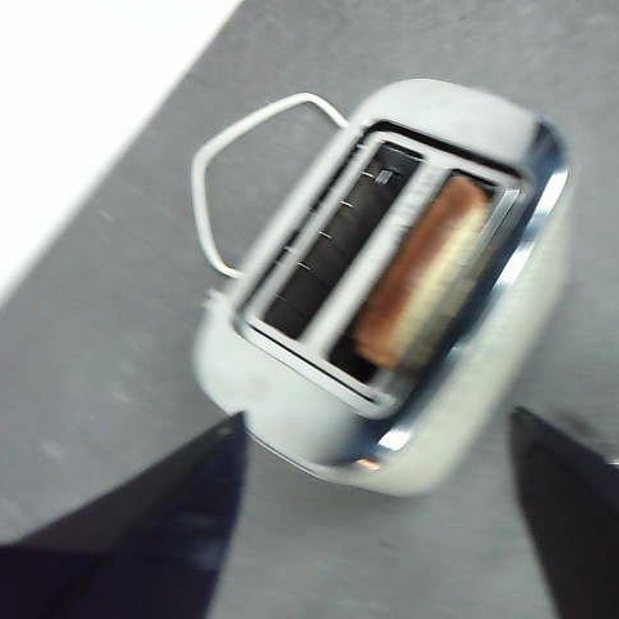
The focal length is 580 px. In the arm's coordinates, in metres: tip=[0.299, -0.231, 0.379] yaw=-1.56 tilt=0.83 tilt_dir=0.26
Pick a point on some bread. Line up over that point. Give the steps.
Bread: pixel (422, 277)
Where the gripper would land: (510, 549)
Error right in the picture ≈ -0.021 m
Error up in the picture ≈ 0.128 m
Picture right, in the arm's axes = (cos(yaw), sin(yaw)) = (cos(-1.56), sin(-1.56)) = (0.011, -1.000)
Picture up, in the arm's axes = (-sin(yaw), cos(yaw)) = (1.000, 0.011)
Move = error right × picture right + error up × picture up = -0.021 × (0.011, -1.000) + 0.128 × (1.000, 0.011) = (0.128, 0.022) m
New position = tip + move = (0.299, -0.231) + (0.128, 0.022) = (0.427, -0.209) m
Length of the move = √(0.128² + 0.022²) = 0.130 m
Already lined up (within 0.02 m)? 0.130 ≥ 0.02, so no
